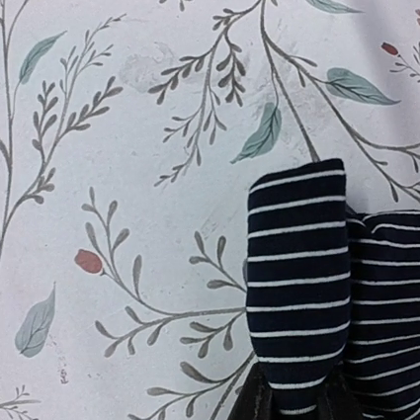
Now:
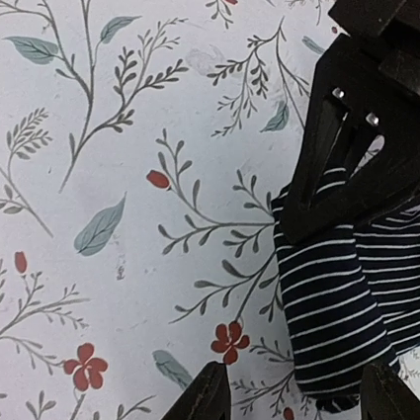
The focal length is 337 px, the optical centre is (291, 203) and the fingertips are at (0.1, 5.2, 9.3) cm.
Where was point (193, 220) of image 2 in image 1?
[137, 313]
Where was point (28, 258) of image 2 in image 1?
out of view
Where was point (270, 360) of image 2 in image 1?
out of view
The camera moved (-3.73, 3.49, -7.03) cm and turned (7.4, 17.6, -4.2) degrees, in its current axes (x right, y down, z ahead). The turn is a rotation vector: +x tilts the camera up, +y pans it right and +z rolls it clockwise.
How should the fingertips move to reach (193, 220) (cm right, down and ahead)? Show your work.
Same point in image 1: (137, 313)
Lens distortion: large, but it has little effect on this depth
With the camera's turn undone = (137, 313) rotated by (-7.4, -17.6, 4.2) degrees = (-43, 378)
Disparity in x = -43 - 193 = -236 px
Pixels from centre = -43 - 291 = -334 px
Depth = (focal length * move right - pixels from centre * move ahead) / disparity = (337 * (-3.73) - (-334) * (-7.03)) / (-236) = (-1257.01 - 2348.02) / (-236) = -3605.03 / (-236) = 15.3 cm
Right of the camera ~ -4.6 cm
Down from the camera ~ 0.8 cm
From the fingertips = (right, down, depth) - fingertips = (-4.6, 0.8, 15.3) - (0.1, 5.2, 9.3) = (-4.7, -4.4, 6.0) cm
Between the fingers? no
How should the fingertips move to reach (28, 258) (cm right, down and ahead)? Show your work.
Same point in image 1: out of view, so can't triangulate
Depth by eye ~ 10.4 cm
Right of the camera ~ -10.4 cm
Down from the camera ~ 2.2 cm
From the fingertips = (right, down, depth) - fingertips = (-10.4, 2.2, 10.4) - (0.1, 5.2, 9.3) = (-10.5, -3.0, 1.1) cm
Between the fingers? no
